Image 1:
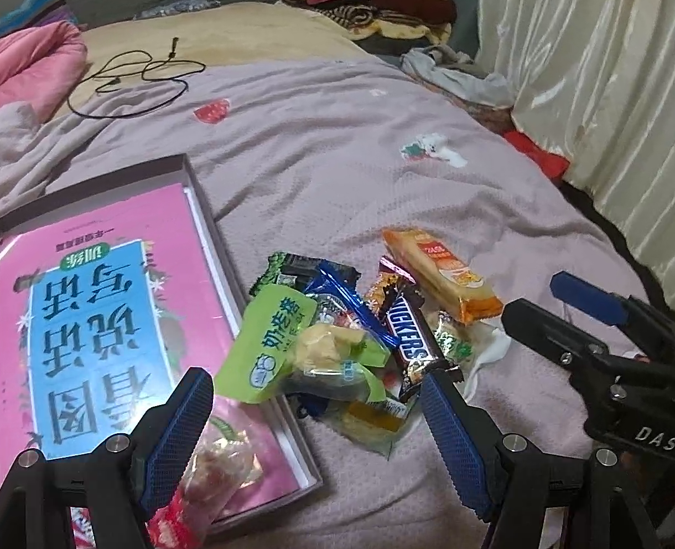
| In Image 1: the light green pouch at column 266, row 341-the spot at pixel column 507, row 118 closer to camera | the light green pouch at column 266, row 341 |
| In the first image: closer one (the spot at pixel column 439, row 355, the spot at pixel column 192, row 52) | the spot at pixel column 439, row 355 |
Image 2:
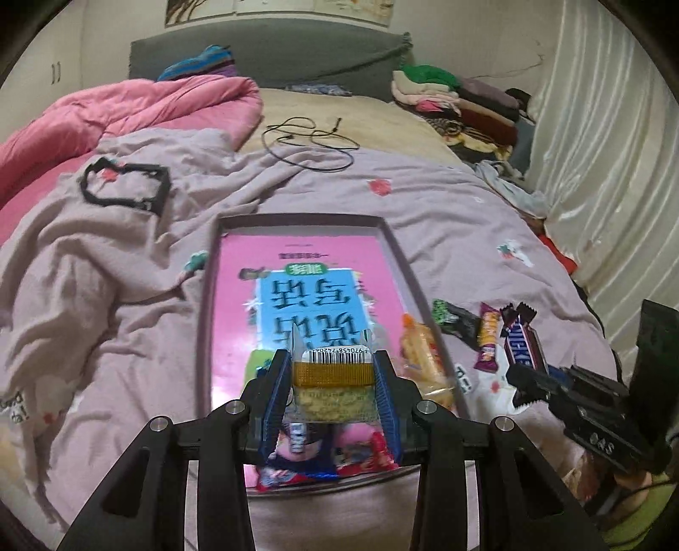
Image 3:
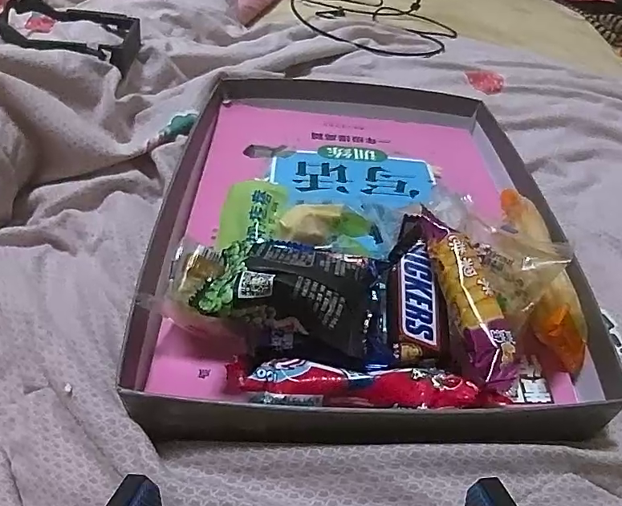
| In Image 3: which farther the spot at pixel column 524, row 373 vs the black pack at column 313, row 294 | the spot at pixel column 524, row 373 |
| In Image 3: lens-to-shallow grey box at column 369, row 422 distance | 18 cm |
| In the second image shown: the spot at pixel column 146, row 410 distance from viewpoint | 18 cm |
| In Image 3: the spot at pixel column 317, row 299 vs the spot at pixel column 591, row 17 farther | the spot at pixel column 591, row 17 |
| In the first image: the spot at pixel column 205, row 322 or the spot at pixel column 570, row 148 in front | the spot at pixel column 205, row 322 |
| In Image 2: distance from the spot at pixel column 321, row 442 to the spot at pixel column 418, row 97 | 182 cm |
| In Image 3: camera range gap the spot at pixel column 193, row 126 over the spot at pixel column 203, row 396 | 13 cm |
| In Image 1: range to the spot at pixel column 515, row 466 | 6 cm |
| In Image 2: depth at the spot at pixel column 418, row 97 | 127 cm |
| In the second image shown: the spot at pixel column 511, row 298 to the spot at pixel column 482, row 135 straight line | 165 cm |
